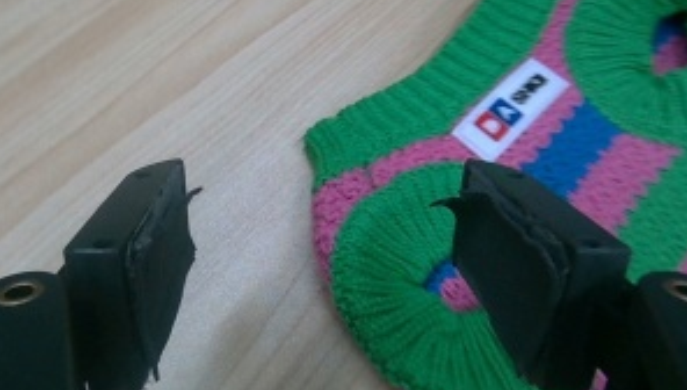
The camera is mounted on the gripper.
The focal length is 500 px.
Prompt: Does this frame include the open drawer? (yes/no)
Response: No

